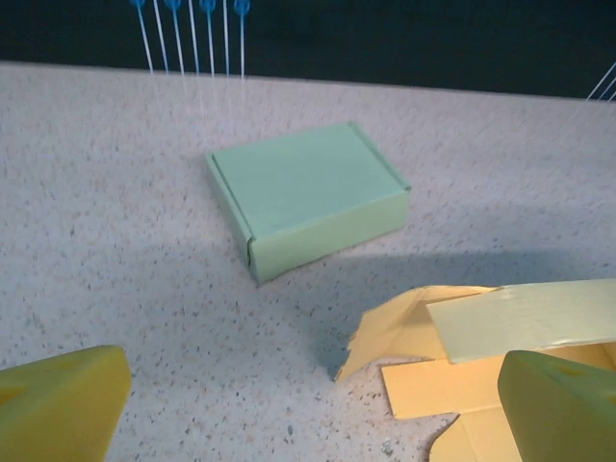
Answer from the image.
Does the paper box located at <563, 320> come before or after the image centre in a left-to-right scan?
after
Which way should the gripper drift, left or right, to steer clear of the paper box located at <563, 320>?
left
